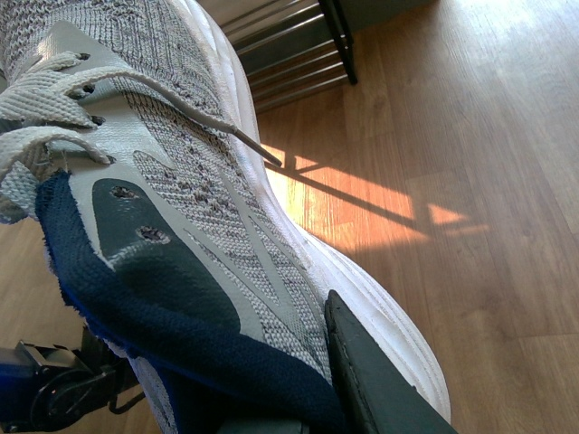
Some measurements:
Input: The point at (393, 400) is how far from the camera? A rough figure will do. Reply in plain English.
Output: Somewhere near 0.06 meters.
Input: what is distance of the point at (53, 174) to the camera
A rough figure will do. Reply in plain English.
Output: Approximately 0.07 meters.
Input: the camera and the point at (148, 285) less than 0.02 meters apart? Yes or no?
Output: no
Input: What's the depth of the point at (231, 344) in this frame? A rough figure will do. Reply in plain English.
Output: The point at (231, 344) sits about 0.06 meters away.
